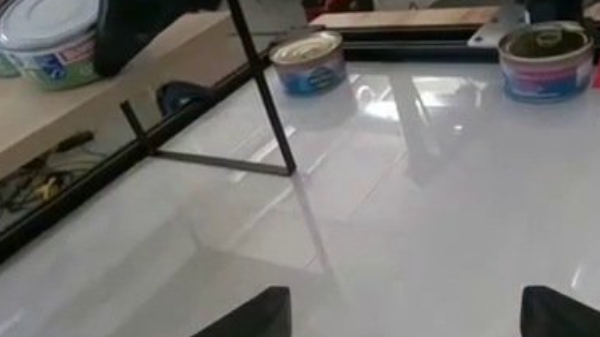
To touch the flat-lidded grey tin at <44, 17>, the robot must shift its gripper 20 cm left, 6 cm up and 24 cm forward.
To touch the silver-lidded tin at <561, 73>, the robot must shift its gripper 17 cm right, 2 cm up and 38 cm forward.
